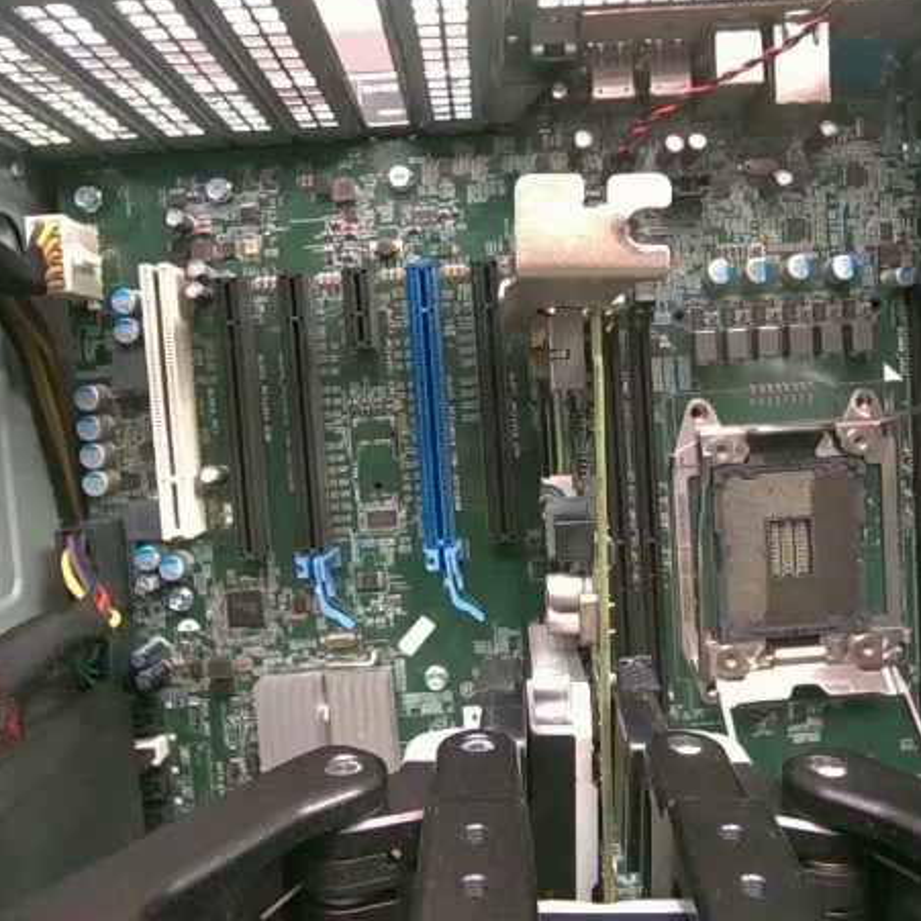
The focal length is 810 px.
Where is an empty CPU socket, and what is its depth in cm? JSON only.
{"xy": [781, 542], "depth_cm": 26.8}
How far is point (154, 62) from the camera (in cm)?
19.3
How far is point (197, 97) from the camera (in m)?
0.22
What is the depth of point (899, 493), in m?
0.27
